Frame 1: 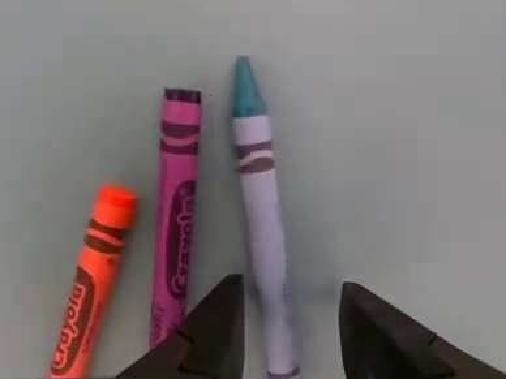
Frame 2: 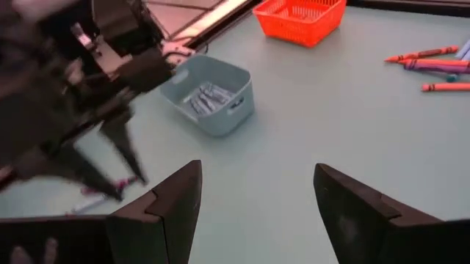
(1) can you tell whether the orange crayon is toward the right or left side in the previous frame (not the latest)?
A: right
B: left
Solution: B
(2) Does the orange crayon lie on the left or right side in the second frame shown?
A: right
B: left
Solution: A
